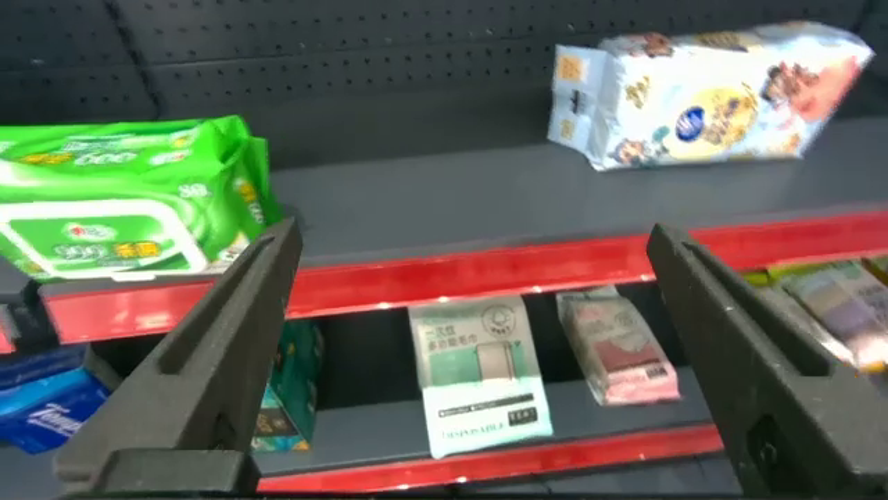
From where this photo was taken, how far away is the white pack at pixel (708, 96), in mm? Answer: I'd say 375 mm.
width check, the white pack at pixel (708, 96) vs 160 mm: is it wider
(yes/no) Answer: no
